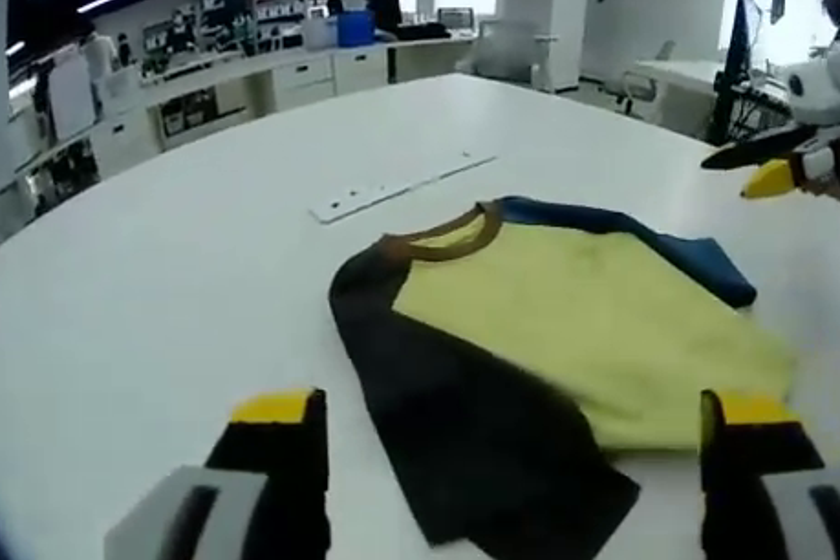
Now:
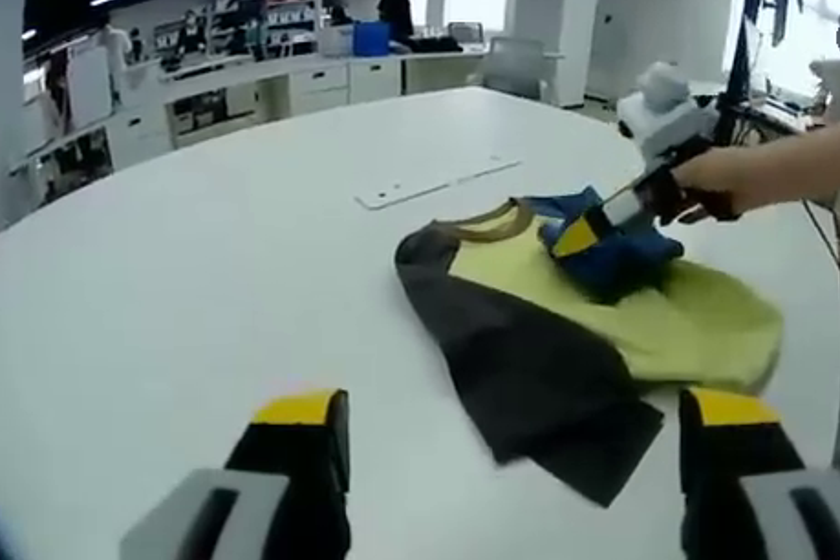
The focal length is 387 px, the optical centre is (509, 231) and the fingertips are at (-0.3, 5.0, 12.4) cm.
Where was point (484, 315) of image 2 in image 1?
[426, 365]
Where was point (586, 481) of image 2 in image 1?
out of view
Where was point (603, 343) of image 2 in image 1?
[564, 402]
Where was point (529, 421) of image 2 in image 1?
[473, 497]
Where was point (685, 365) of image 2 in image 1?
[665, 427]
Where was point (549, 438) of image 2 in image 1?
[497, 518]
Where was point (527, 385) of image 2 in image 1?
[471, 455]
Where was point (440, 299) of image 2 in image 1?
[377, 343]
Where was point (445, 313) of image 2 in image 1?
[381, 363]
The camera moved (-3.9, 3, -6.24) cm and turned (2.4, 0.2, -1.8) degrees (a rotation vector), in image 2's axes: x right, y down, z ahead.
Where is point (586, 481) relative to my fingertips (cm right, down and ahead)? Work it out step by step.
In image 1: out of view, so can't triangulate
Estimated depth ≈ 20.1 cm
Right of the camera ≈ 4.8 cm
Down from the camera ≈ 15.6 cm
From the fingertips = (right, down, depth) − fingertips = (4.8, 15.6, 20.1) − (-0.3, 5.0, 12.4) = (5.1, 10.6, 7.7) cm
Between the fingers? no
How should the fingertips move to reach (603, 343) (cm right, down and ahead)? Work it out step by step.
In image 1: (564, 402)
Lens distortion: too large to triangulate
Estimated depth ≈ 27.3 cm
Right of the camera ≈ 6.9 cm
Down from the camera ≈ 8.3 cm
From the fingertips = (right, down, depth) − fingertips = (6.9, 8.3, 27.3) − (-0.3, 5.0, 12.4) = (7.2, 3.3, 14.9) cm
Between the fingers? no
